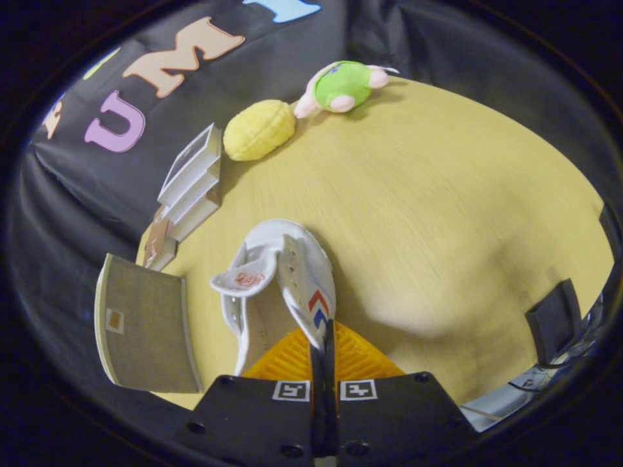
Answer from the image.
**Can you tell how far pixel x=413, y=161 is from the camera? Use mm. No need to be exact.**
approximately 242mm

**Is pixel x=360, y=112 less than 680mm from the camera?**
yes

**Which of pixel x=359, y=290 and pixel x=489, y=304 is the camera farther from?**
pixel x=359, y=290

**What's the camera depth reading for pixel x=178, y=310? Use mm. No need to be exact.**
approximately 318mm

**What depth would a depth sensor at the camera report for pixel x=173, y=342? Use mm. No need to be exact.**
approximately 261mm

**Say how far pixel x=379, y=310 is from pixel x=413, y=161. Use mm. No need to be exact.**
approximately 213mm

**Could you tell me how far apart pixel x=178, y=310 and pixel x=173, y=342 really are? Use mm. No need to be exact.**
approximately 75mm

